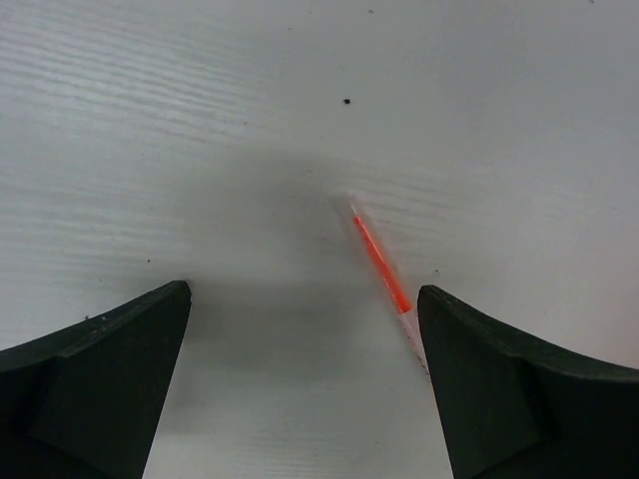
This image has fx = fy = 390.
Prompt: distance camera the spot at pixel <163, 259>
Response: The spot at pixel <163, 259> lies at roughly 14.4 centimetres from the camera.

Prompt: Would you say the spot at pixel <232, 337> lies more than 12 centimetres from where the camera is?
Response: Yes

Prompt: Say how much deeper the spot at pixel <478, 210> sits than the spot at pixel <97, 223>.
Response: Subtracting the depth of the spot at pixel <97, 223> from that of the spot at pixel <478, 210> gives 2.9 centimetres.

Prompt: Determine whether the spot at pixel <606, 184> or the spot at pixel <282, 68> is closer to the camera.
Response: In the comparison between the spot at pixel <606, 184> and the spot at pixel <282, 68>, the closer to the camera is the spot at pixel <282, 68>.

Prompt: Is the spot at pixel <607, 107> nearer than 9 centimetres to the camera or not?
Response: No

